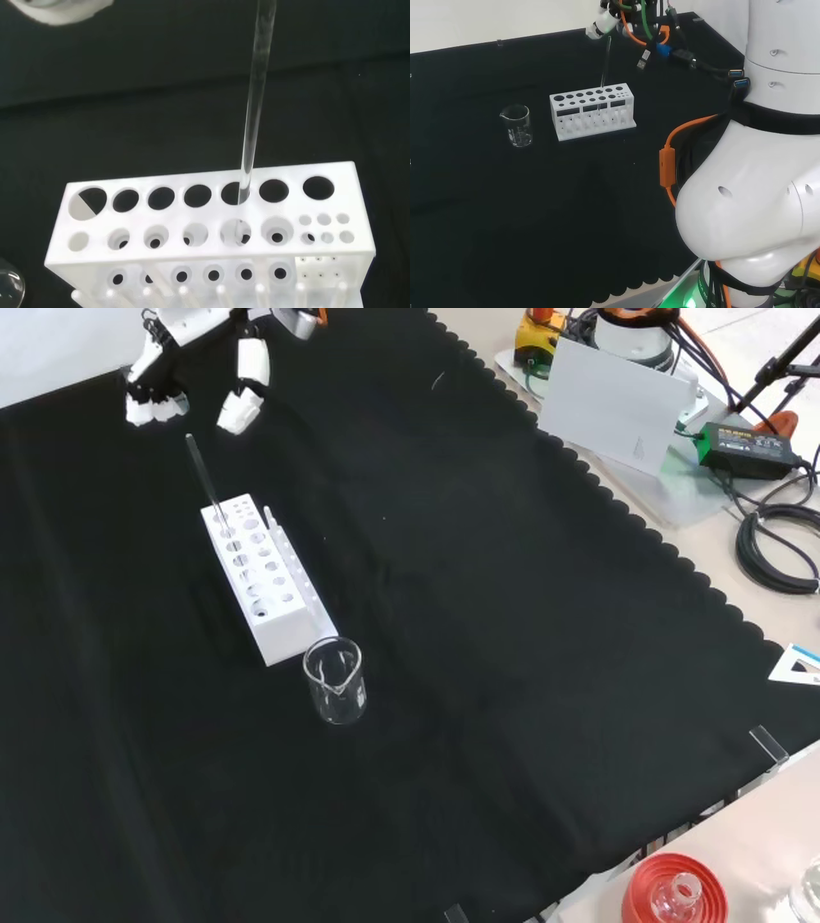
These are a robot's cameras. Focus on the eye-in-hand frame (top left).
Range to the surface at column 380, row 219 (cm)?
34.9 centimetres

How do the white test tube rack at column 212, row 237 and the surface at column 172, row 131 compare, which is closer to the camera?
The white test tube rack at column 212, row 237

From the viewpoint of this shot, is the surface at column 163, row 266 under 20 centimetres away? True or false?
False

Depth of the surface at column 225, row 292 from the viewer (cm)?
26.8 centimetres

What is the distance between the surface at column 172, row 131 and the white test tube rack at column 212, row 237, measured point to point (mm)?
203 millimetres

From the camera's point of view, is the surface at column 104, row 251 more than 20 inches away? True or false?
False

